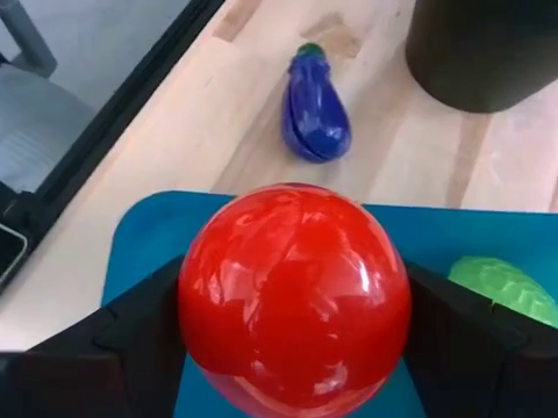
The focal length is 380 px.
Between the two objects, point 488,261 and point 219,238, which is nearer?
point 219,238

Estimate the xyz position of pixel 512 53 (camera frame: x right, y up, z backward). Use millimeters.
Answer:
(106, 71, -176)

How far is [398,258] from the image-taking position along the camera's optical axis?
0.088 m

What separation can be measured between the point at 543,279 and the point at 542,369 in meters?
0.122

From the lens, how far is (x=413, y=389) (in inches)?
6.82

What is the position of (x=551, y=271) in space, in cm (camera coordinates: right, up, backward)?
(10.9, -2.5, -15.7)

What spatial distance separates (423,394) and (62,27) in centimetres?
155.8

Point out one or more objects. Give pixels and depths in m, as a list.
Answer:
- red fruit [293,295]: 0.074 m

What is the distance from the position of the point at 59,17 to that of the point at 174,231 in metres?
1.494

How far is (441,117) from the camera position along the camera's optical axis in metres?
0.228

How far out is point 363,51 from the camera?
243 mm

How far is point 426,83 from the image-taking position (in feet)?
0.752

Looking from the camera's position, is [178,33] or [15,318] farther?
[178,33]

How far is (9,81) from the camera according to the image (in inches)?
16.09

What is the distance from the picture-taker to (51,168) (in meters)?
0.201

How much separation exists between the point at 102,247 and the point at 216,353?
0.136m

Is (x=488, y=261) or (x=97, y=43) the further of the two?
(x=97, y=43)

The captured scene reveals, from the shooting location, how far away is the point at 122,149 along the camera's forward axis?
0.209 meters
